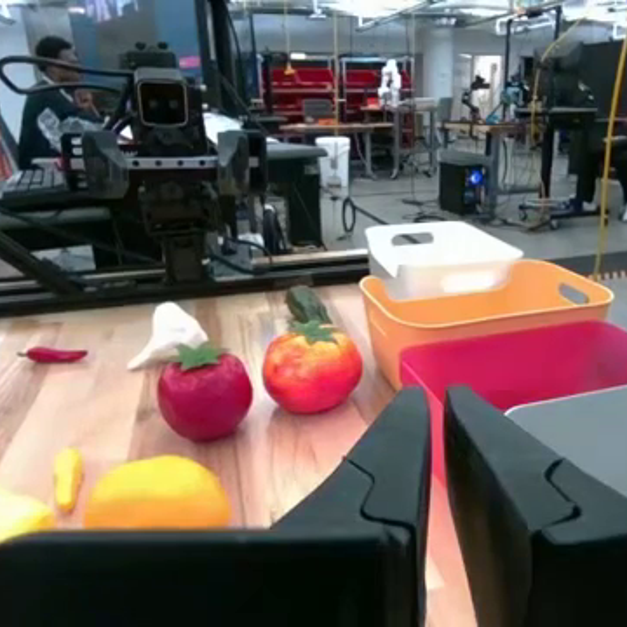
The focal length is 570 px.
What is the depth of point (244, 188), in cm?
55.4
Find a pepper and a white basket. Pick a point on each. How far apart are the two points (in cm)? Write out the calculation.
Pepper: at (47, 356), depth ≈ 54.7 cm
White basket: at (441, 277), depth ≈ 57.7 cm
Gap in the image plane ≈ 39.4 cm
Depth gap = 57.7 − 54.7 = 3.0 cm
Total distance = √(gap in the image plane² + depth gap²) = √(39.4² + 3.0²) = 39.5 cm
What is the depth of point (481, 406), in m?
0.095
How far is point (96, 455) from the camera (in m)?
0.403
